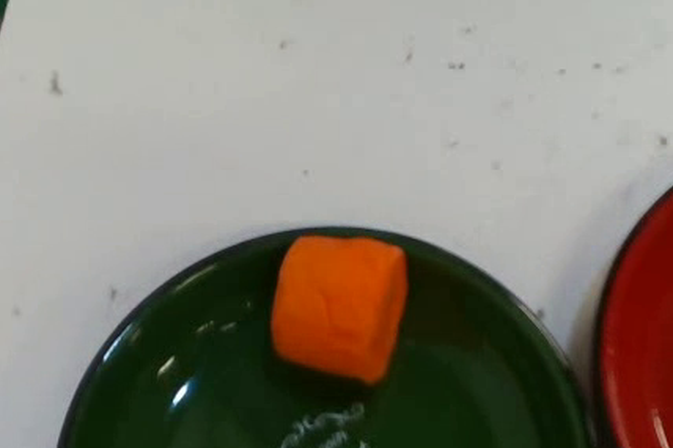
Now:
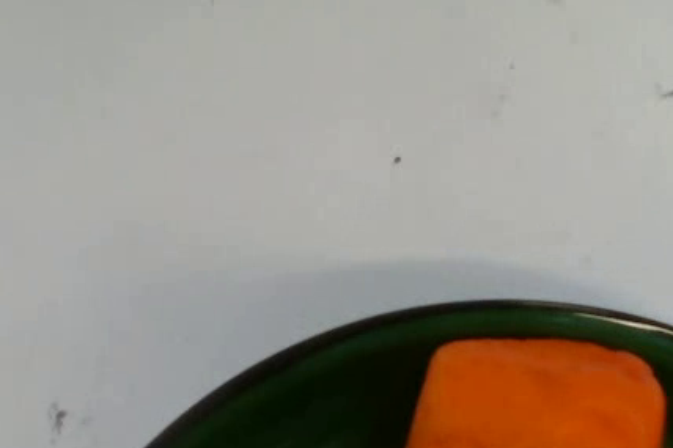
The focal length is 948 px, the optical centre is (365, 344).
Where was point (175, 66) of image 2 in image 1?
[190, 123]
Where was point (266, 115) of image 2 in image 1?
[236, 148]
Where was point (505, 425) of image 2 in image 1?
[320, 263]
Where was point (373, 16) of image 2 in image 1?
[298, 101]
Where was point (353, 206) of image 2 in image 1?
[278, 195]
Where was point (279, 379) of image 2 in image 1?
[224, 260]
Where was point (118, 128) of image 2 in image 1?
[157, 152]
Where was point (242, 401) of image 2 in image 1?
[206, 270]
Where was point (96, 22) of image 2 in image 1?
[150, 100]
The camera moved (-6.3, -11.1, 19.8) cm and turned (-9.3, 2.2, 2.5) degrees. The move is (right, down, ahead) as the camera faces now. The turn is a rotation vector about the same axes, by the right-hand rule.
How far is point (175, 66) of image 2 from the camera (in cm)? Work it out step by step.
In image 1: (190, 123)
Lens distortion: small
Corrected for the turn = (190, 123) rotated by (9.3, -2.2, -2.5) degrees = (128, -40)
Parallax in y = -40 - 66 = -106 px
Pixels from centre = -40 - 344 = -384 px
Depth = (focal length × move down - pixels from centre × move ahead) / parallax = (948 × (-11.1) - (-384) × 19.8) / (-106) = (-10522.8 - (-7603.2)) / (-106) = -2919.6 / (-106) = 27.5 cm
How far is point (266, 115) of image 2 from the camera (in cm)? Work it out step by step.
In image 1: (236, 148)
Lens distortion: small
Corrected for the turn = (236, 148) rotated by (9.3, -2.2, -2.5) degrees = (179, -14)
Parallax in y = -14 - 115 = -129 px
Pixels from centre = -14 - 344 = -358 px
Depth = (focal length × move down - pixels from centre × move ahead) / parallax = (948 × (-11.1) - (-358) × 19.8) / (-129) = (-10522.8 - (-7088.4)) / (-129) = -3434.4 / (-129) = 26.6 cm
